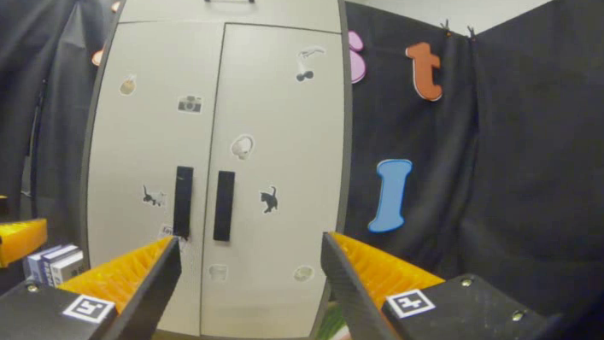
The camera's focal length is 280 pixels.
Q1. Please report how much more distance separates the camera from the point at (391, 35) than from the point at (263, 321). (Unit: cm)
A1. 45.8 cm

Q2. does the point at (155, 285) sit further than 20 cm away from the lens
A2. no

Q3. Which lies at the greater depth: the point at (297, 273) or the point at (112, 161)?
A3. the point at (297, 273)

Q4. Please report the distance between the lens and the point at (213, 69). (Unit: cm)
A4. 49.2 cm

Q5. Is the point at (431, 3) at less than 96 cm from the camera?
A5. no

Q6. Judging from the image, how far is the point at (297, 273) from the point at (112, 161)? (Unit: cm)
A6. 46.7 cm

